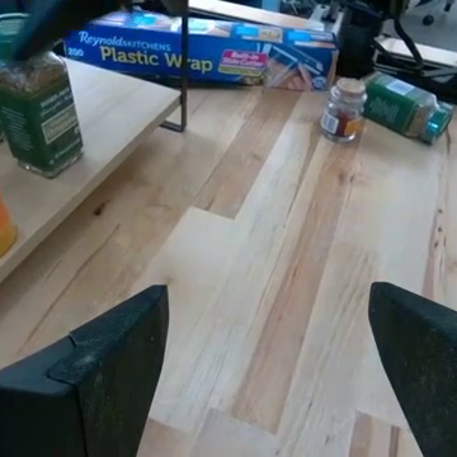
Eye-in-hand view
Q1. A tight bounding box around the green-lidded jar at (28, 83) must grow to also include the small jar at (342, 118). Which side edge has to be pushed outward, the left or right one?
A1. right

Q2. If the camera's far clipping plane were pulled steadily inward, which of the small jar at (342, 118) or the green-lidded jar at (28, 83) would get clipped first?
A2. the small jar

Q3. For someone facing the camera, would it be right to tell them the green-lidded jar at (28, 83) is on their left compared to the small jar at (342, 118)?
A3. no

